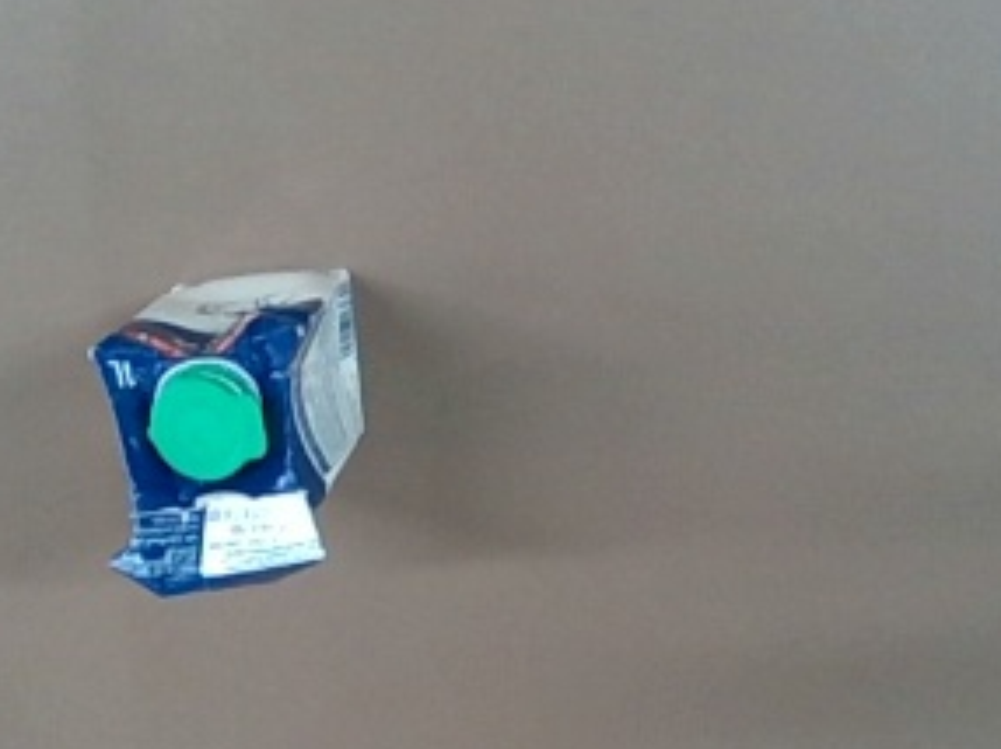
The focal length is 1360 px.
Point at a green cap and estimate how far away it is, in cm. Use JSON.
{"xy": [204, 428], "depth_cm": 38.0}
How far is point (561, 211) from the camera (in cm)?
56.0
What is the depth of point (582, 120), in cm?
55.1
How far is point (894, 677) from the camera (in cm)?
60.8
